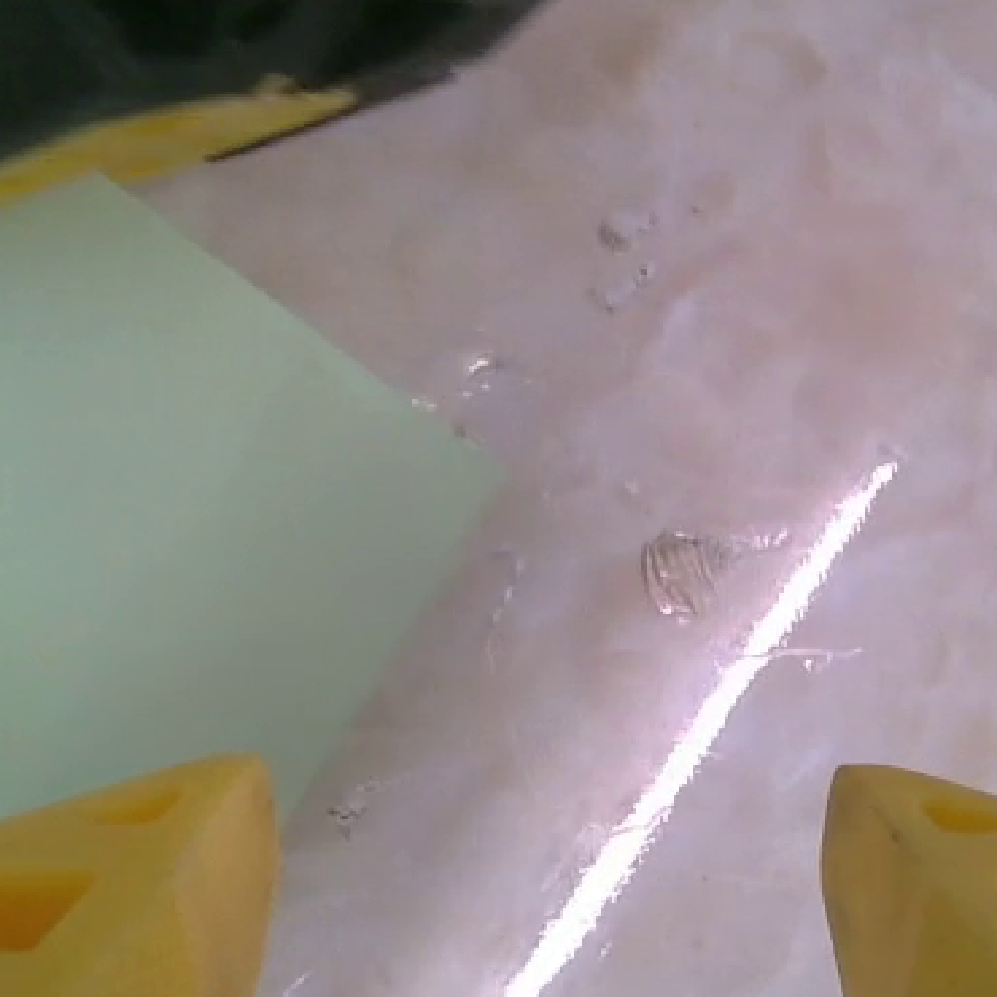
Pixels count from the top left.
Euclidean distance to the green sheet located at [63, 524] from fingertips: 9.5 cm
